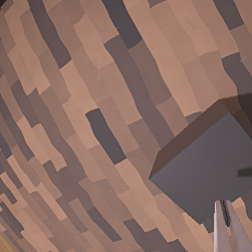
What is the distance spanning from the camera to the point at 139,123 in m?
0.273

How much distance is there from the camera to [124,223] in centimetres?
32.2

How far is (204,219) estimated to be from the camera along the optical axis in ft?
0.667

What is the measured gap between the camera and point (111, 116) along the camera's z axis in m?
0.281

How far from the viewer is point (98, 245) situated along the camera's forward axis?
353 millimetres

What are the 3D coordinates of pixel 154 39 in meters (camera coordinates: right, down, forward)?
(0.028, -0.101, 0.243)

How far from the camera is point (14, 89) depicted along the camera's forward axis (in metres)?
0.313

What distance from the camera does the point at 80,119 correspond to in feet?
0.964

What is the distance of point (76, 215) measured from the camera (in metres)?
0.344

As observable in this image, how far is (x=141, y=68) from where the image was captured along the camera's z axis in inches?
10.07
